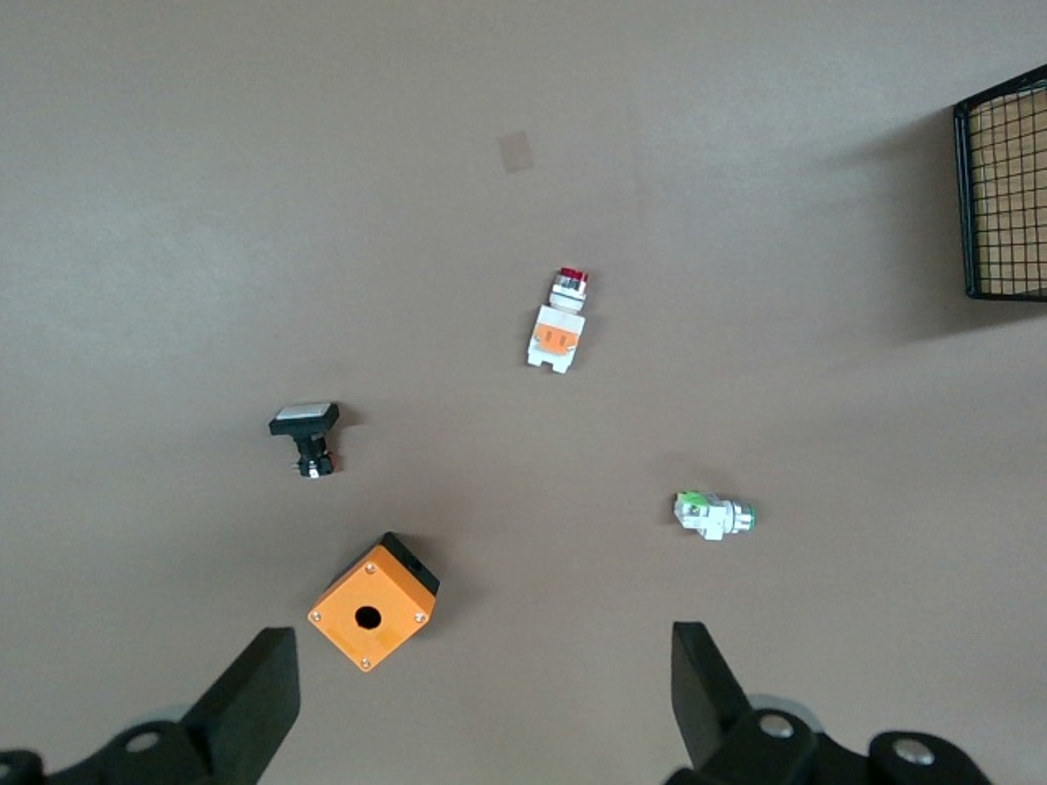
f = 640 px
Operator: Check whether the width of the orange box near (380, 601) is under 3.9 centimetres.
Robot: no
